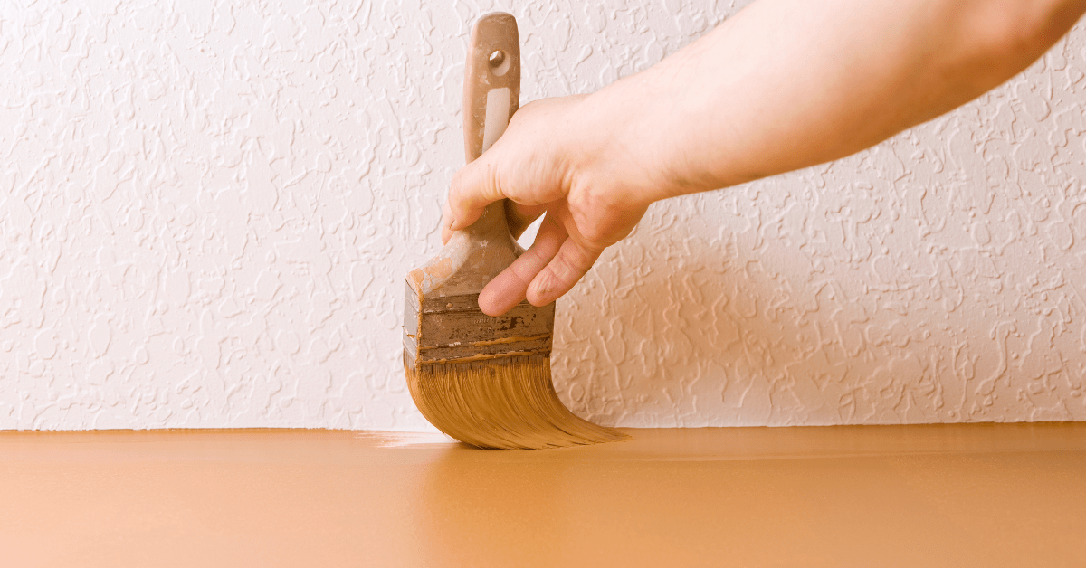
Input: the camera and the spot at pixel 68,396 more than 37 centimetres apart?
Output: yes
Input: is the camera less than 110 centimetres away from the brush bristles
Output: yes
Input: What is the true 3D distance from the paint-stained ferrule seen at 471,330 to the paintbrush seen at 446,290?
Output: 2.7 centimetres
Input: From the brush handle seen at 479,134, how far is the brush bristles seen at 500,404?
Output: 15.1 centimetres
Input: distance the spot at pixel 394,192 and the spot at pixel 390,67
Output: 7.8 centimetres
